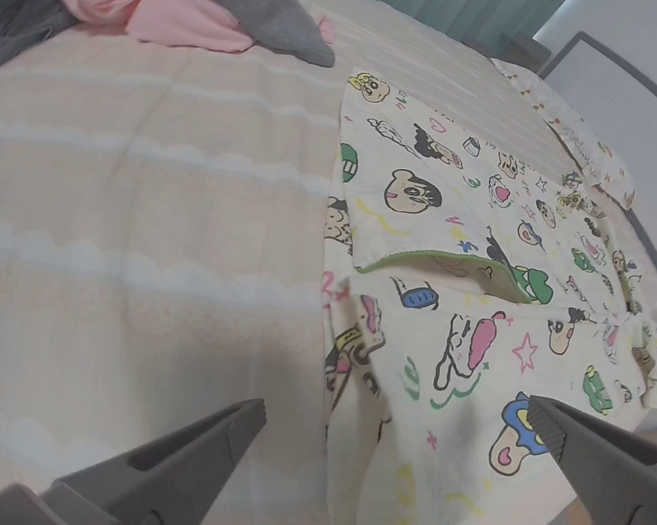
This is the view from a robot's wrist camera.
Prompt: whats closer to the camera pixel (283, 243) or pixel (484, 99)
Response: pixel (283, 243)

Prompt: Roughly how far is pixel (283, 243) from pixel (241, 174) in the actual scene?
Response: around 52 millimeters

Prompt: Which one is closer to the lens, pixel (374, 337) or pixel (220, 222), in this image?
Response: pixel (374, 337)

Prompt: Tell which is farther away: pixel (252, 213) or pixel (570, 249).
Response: pixel (570, 249)

Prompt: Guess how far pixel (241, 174) is from the lens.
Response: around 157 millimeters

